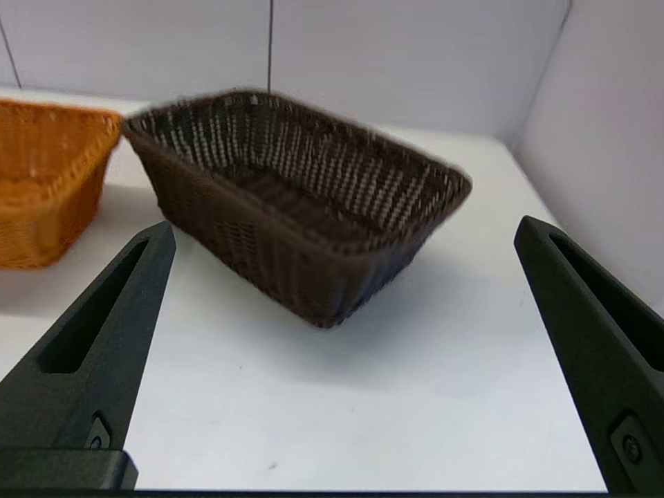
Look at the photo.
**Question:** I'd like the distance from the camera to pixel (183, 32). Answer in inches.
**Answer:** 27 in

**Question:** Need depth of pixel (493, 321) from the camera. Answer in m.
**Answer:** 0.39 m

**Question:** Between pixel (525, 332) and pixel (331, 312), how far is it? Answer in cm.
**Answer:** 17 cm

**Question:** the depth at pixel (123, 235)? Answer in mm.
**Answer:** 434 mm

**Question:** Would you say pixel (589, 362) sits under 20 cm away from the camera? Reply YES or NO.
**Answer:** YES

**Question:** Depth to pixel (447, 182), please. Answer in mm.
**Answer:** 409 mm

